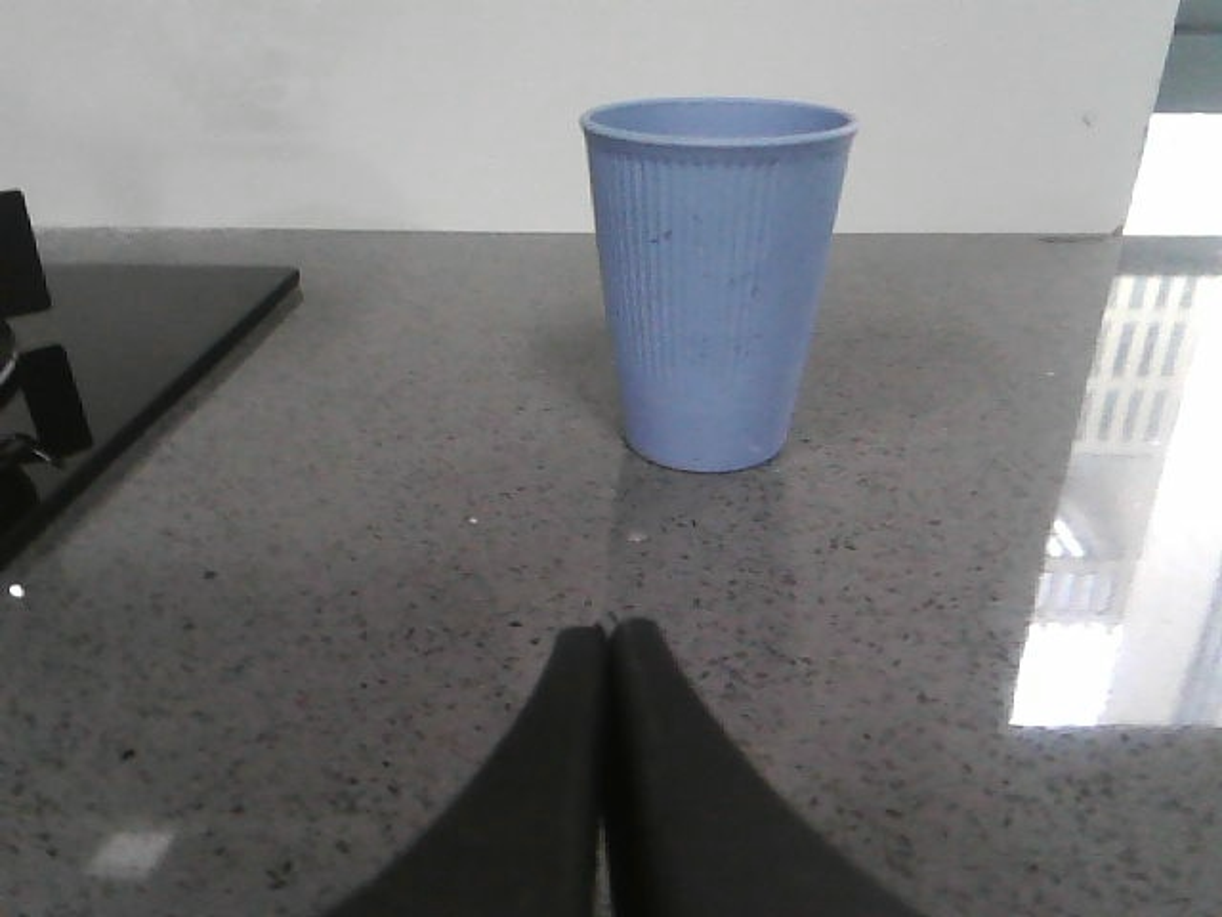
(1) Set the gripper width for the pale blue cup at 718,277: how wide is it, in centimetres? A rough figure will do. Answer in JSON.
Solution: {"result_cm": 7}
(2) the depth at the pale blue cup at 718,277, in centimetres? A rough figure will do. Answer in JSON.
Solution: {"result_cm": 27}
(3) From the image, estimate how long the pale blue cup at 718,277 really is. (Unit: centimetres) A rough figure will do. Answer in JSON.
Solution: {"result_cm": 13}
